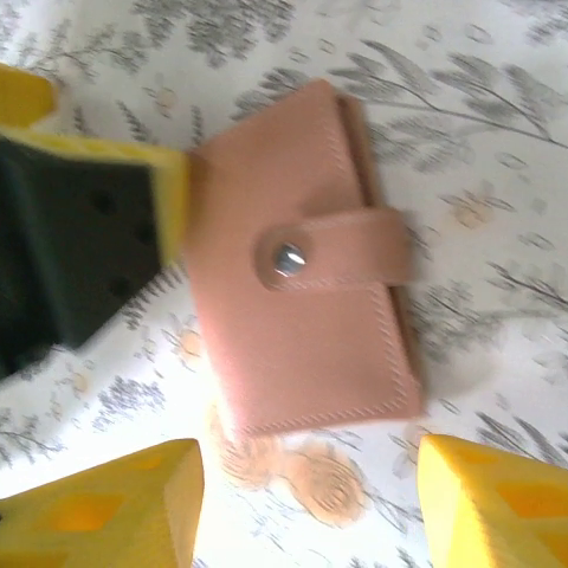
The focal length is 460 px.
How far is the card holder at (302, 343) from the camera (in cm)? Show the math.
Physical span ~ 10.5 cm
Opposite edges: (278, 101), (322, 427)
Span in pixels = sqrt((322 - 278)**2 + (427 - 101)**2) = 329 px
Depth = focal length * physical span / span in pixels = 460 * 10.5 / 329 = 14.7 cm
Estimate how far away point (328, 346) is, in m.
0.142
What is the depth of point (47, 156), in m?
0.106
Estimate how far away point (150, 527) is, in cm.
6.5
